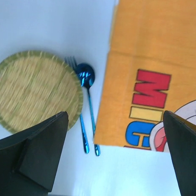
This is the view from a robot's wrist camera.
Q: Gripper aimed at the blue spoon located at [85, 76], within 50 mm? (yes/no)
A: no
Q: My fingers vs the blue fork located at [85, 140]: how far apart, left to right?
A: 65 mm to the left
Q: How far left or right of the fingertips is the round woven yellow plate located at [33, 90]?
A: 163 mm to the left
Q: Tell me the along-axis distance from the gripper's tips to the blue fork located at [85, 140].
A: 76 mm
